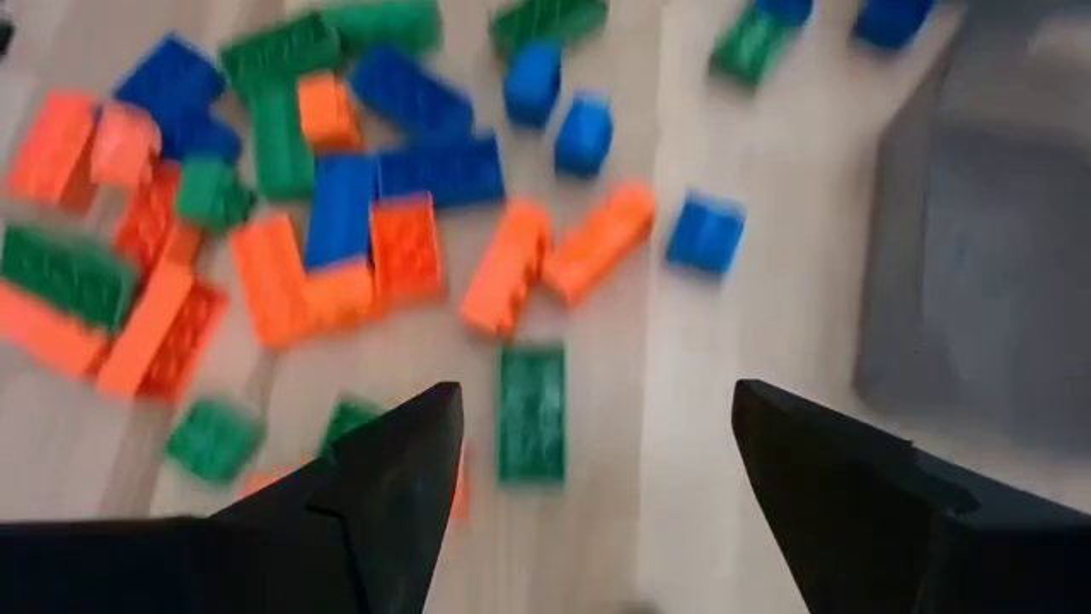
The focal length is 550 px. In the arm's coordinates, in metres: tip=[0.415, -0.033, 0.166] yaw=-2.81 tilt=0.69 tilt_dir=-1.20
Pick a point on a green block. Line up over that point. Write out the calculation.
Green block: pixel (532, 410)
Going straight down, the gripper lands at: (580, 461)
Gap right in the image: about -0.022 m
Gap up in the image: about 0.021 m
Image right, in the arm's axes = (cos(yaw), sin(yaw)) = (cos(-2.81), sin(-2.81)) = (-0.946, -0.326)
Image up, in the arm's axes = (-sin(yaw), cos(yaw)) = (0.326, -0.946)
Move = gap right * image right + gap up * image up = -0.022 * (-0.946, -0.326) + 0.021 * (0.326, -0.946) = (0.028, -0.013) m
New position = tip + move = (0.415, -0.033) + (0.028, -0.013) = (0.443, -0.046) m
Distance to move = sqrt(0.028^2 + (-0.013)^2) = 0.031 m
Lined up before moving (within 0.02 m)? 0.031 >= 0.02, so no
